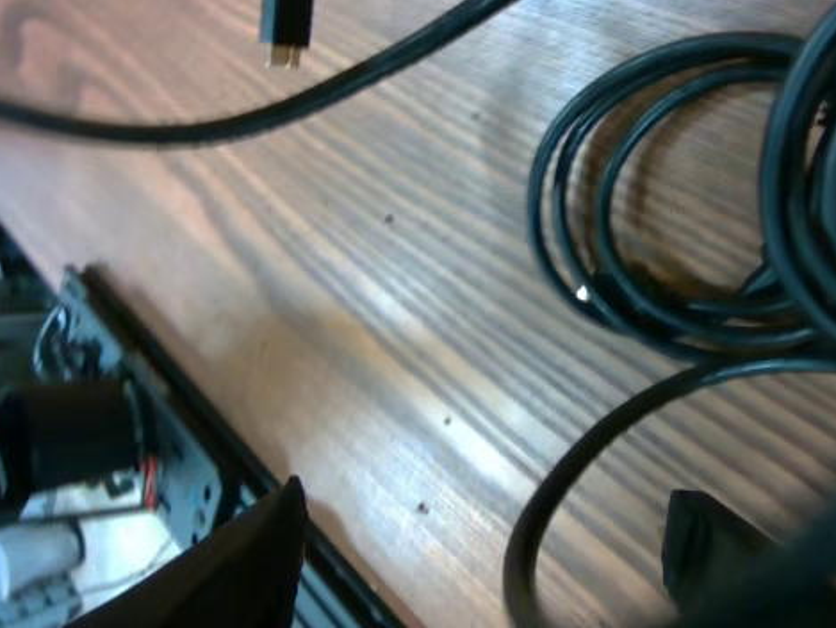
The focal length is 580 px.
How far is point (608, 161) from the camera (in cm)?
18.2
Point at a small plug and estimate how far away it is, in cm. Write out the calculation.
Location: (282, 41)
Opposite edges: (261, 26), (311, 26)
Size in pixels = 311 - 261 = 50 px
True size ≈ 1.4 cm
Depth = focal length * true size / size in pixels = 580 * 1.4 / 50 = 16.2 cm
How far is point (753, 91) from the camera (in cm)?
16.6
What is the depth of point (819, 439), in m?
0.163
